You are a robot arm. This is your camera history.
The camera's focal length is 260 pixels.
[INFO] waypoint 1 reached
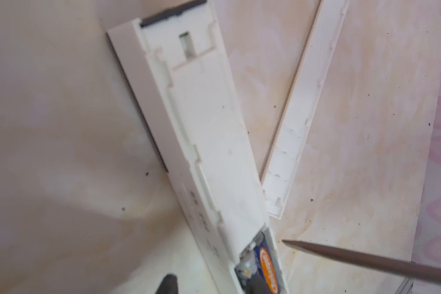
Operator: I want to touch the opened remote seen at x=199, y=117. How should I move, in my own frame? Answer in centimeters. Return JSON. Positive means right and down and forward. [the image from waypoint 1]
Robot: {"right_cm": -0.3, "down_cm": -5.5, "forward_cm": 1.8}
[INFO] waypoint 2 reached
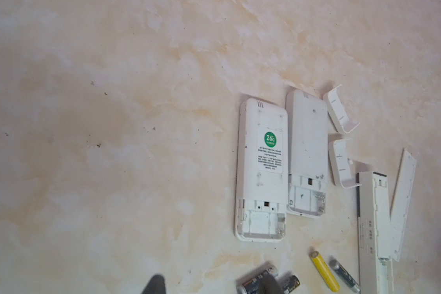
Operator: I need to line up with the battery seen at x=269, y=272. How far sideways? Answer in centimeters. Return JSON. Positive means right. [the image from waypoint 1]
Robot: {"right_cm": 2.9}
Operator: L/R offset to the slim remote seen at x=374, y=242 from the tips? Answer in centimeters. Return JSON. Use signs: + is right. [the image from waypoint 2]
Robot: {"right_cm": 18.8}
